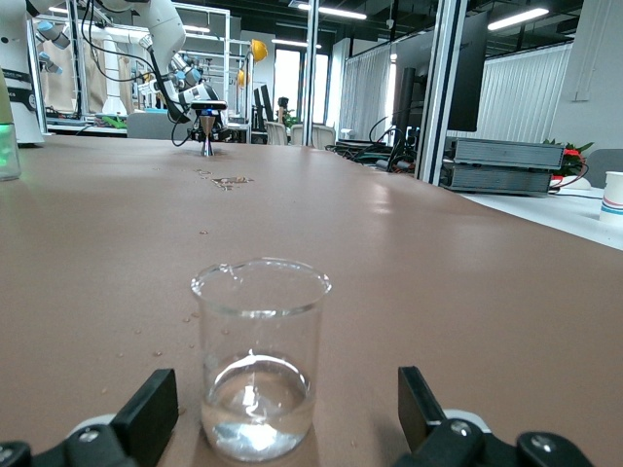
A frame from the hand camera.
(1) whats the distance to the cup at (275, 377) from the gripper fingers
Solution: About 1.0cm from the cup at (275, 377).
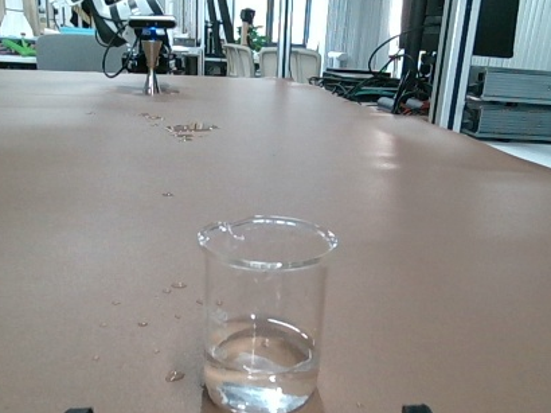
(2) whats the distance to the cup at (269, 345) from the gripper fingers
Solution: About 2.8cm from the cup at (269, 345).
